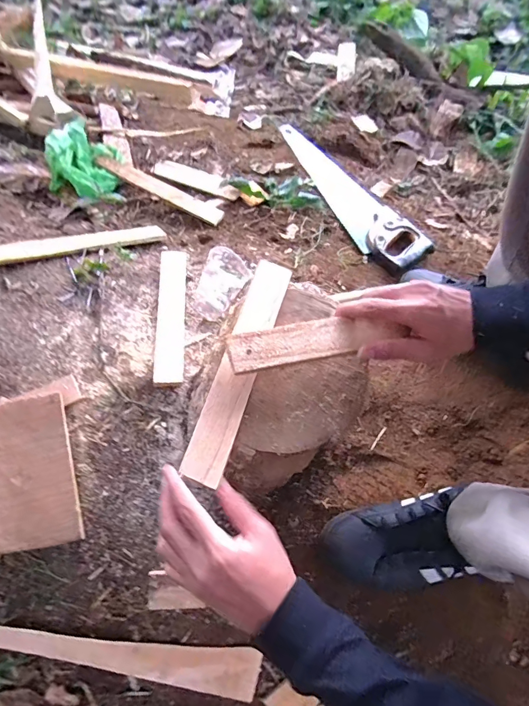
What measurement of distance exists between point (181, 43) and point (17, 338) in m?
1.304

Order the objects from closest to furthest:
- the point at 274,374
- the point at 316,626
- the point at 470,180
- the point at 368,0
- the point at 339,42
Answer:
the point at 316,626 → the point at 274,374 → the point at 470,180 → the point at 339,42 → the point at 368,0

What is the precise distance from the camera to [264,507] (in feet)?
1.683

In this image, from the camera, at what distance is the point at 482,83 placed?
3.782 feet

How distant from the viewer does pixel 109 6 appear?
1513 millimetres

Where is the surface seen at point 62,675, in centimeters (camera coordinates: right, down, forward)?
(-26.4, 42.3, 48.7)

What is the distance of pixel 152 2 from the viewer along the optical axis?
1489 millimetres

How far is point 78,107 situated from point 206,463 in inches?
39.31

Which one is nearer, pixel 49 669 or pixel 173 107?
pixel 49 669

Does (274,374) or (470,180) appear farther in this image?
(470,180)

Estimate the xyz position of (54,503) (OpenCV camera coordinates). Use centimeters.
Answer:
(-26.6, 19.1, 48.5)

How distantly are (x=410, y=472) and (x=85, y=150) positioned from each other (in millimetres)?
873

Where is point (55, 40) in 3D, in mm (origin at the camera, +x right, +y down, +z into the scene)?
(-632, -936, 1268)

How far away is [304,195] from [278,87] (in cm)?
62.5

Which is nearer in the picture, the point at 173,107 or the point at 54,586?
the point at 54,586

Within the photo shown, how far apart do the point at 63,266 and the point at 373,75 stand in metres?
1.042

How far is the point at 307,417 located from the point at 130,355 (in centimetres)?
28.0

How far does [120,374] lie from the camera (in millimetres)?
545

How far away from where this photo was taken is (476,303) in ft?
1.320

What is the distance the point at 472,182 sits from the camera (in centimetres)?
99.8

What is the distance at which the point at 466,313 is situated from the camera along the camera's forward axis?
0.394 m

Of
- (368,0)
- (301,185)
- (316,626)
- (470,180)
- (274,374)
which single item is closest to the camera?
(316,626)

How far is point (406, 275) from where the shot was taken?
2.455 feet
